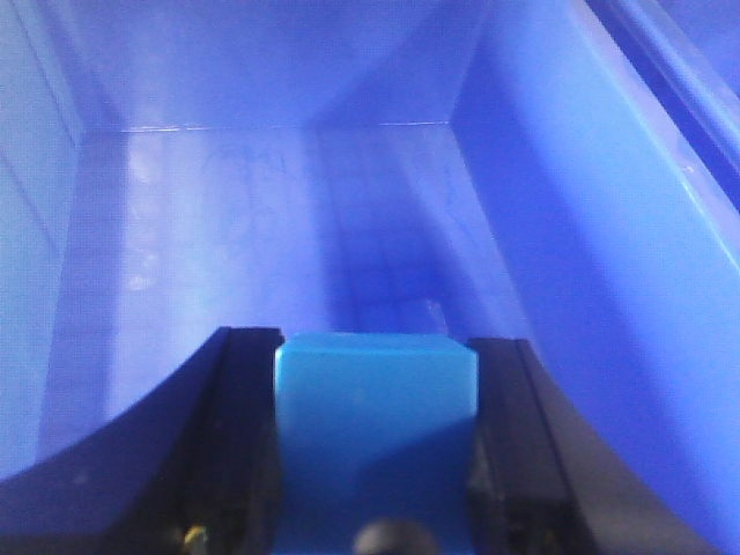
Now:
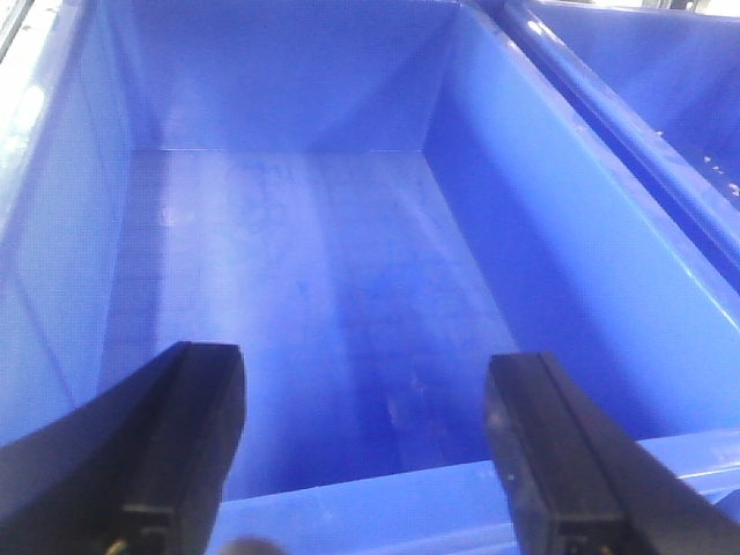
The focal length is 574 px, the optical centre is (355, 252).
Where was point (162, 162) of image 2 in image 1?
[120, 149]
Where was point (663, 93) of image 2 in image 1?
out of view
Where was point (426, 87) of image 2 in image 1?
[456, 45]
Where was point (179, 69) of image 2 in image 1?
[130, 35]
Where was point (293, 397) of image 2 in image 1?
hidden
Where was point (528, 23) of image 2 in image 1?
out of view
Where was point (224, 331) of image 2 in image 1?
hidden
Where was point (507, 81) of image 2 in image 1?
[574, 64]
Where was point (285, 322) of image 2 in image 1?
hidden
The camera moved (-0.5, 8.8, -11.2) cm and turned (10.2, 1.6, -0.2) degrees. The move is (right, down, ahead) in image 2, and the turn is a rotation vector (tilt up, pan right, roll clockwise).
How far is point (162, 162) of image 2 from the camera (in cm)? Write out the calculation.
Match in image 1: (120, 149)
Lens distortion: small
With the camera's turn undone = (120, 149) rotated by (-10.2, -1.6, 0.2) degrees = (105, 251)
Disparity in y = 251 - 162 = 89 px
Pixels from centre = 251 - 252 = -1 px
Depth = (focal length * move down - pixels from centre * move ahead) / disparity = (574 * 8.8 - (-1) * (-11.2)) / 89 = (5051.2 - 11.2) / 89 = 5040 / 89 = 56.6 cm
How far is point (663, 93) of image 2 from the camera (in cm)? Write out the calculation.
Match in image 1: out of view, so can't triangulate
Depth: about 66.2 cm
